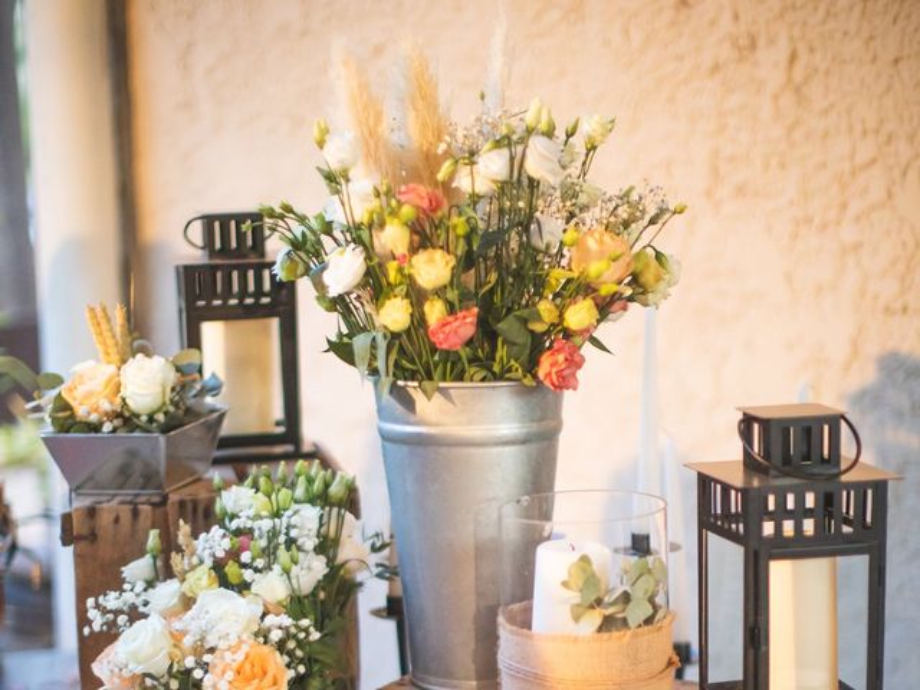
Looking at the picture, what's the actual width of the glass candle holder in feet? Answer: 0.5 ft
longest dimension the white pillar candle near (245, 371)
[feet] Answer: 0.4 ft
Guess how far the black metal lantern near (249, 337) is from the lens. [feet] Answer: 6.7 ft
is the black metal lantern near (249, 337) thinner than 0.19 ft across
Reply YES or NO. Answer: NO
How long is the black metal lantern near (249, 337) in feet? Answer: 1.0 ft
Distance of the silver planter near (135, 457) from the lens in feet? Answer: 6.1 ft
Depth reading at the glass candle holder in feet? Answer: 5.0 ft
